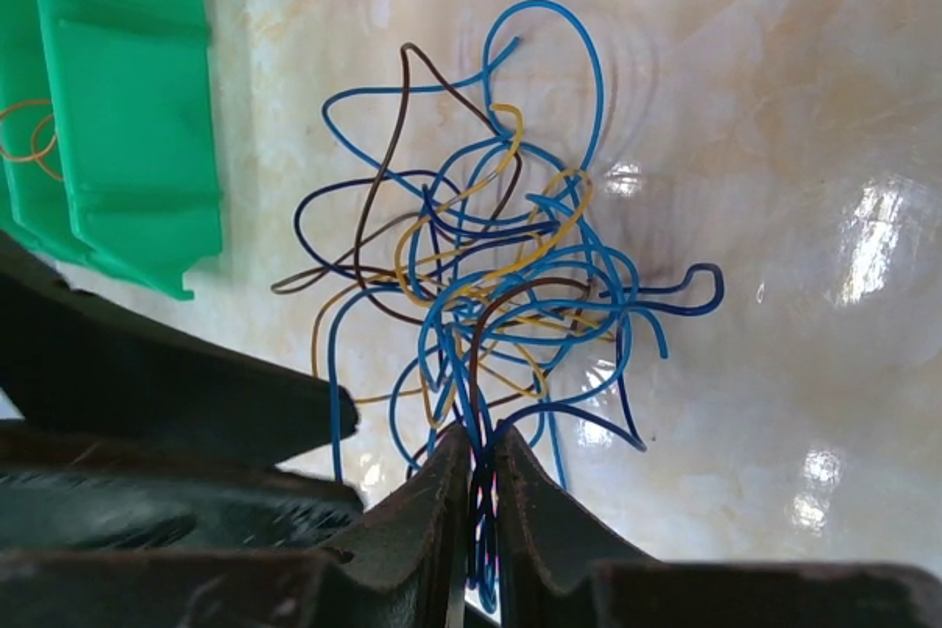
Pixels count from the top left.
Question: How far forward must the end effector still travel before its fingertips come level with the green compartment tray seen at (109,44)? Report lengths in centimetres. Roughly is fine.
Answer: about 23 centimetres

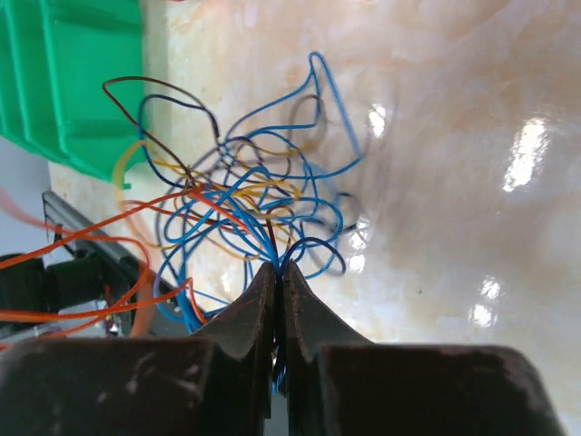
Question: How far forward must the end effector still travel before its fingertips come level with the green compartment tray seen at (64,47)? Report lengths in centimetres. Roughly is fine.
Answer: about 21 centimetres

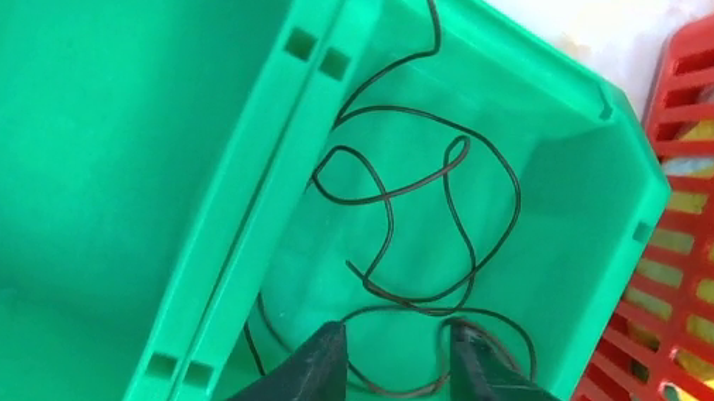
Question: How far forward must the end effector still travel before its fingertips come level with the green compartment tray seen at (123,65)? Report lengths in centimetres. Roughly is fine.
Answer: about 9 centimetres

